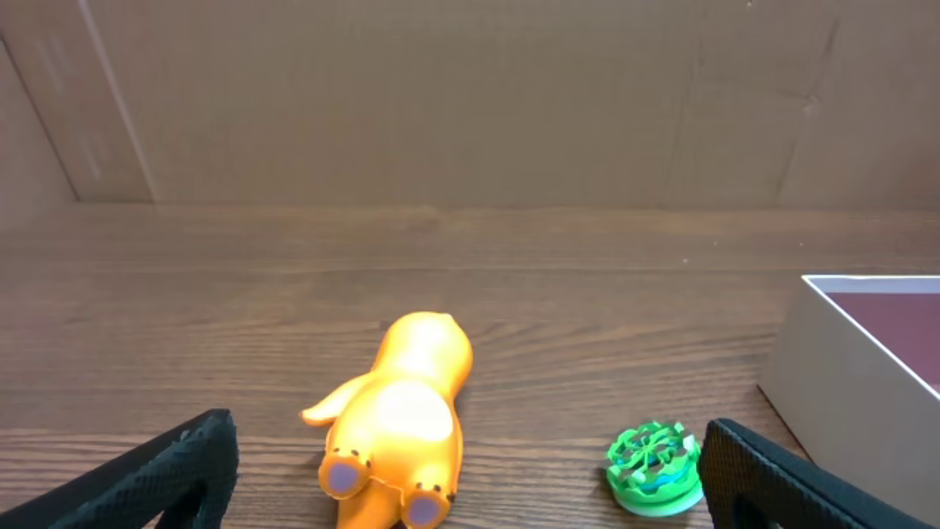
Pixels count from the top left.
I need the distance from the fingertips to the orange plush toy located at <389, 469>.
13.2 cm
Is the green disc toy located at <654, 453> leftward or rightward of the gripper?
right
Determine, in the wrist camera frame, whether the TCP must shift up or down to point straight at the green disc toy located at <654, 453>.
down
